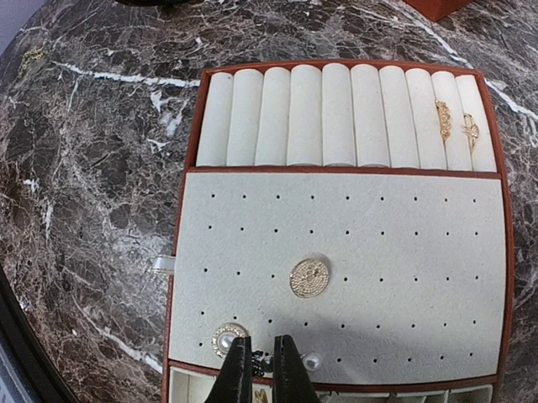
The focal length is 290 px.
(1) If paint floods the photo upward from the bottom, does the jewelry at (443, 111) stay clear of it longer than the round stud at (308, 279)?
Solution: yes
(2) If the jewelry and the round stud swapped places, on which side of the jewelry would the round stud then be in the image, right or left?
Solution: right
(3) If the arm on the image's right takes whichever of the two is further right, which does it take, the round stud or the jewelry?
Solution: the jewelry
